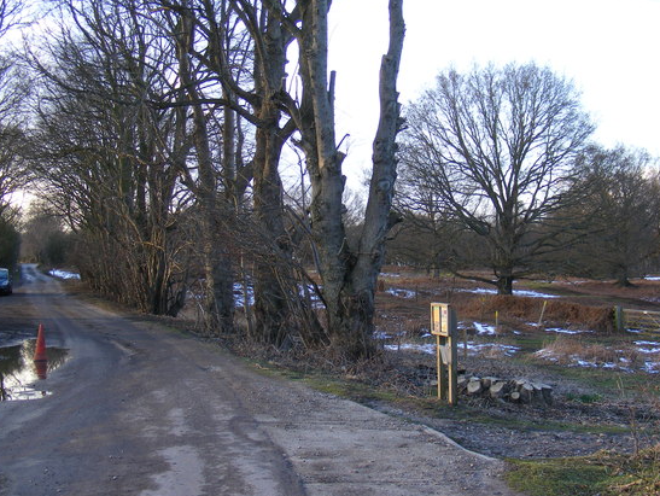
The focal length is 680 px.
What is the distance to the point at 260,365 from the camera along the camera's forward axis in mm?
12518

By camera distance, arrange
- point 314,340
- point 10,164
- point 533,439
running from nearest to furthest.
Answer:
point 533,439
point 314,340
point 10,164

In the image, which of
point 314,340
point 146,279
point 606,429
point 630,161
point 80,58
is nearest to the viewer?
point 606,429

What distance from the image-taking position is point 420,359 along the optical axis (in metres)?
16.6

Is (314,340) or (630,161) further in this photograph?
(630,161)

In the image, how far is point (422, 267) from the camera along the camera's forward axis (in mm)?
42231

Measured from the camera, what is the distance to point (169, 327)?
2089 centimetres

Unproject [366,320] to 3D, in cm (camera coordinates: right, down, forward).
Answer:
(70, 139, 1306)

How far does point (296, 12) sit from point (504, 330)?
16.8 meters

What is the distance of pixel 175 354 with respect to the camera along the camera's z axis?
14516mm

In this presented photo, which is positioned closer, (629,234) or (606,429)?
(606,429)

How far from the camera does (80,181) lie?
36606mm

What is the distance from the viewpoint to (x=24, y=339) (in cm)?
1909

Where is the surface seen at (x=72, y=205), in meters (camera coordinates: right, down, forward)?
(-16.56, -2.73, 44.24)

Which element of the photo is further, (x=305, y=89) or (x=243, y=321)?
(x=243, y=321)

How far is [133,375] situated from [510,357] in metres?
12.1

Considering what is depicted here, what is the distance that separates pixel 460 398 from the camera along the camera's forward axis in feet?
31.7

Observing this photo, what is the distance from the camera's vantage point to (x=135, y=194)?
29.8m

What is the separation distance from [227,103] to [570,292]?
138ft

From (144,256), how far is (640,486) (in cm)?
2656

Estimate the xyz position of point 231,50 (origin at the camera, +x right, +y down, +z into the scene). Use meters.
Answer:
(-2.98, -5.98, 20.54)

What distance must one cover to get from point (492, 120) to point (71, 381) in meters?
34.6

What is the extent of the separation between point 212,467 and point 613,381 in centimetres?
1153
